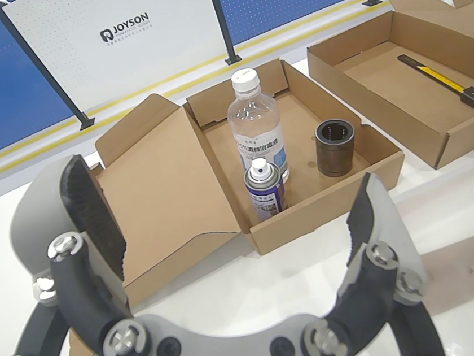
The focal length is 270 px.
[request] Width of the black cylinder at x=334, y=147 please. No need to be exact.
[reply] 0.05 meters
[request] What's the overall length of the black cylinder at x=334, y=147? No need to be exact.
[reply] 0.08 meters
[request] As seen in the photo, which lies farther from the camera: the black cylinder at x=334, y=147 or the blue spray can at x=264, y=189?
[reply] The black cylinder
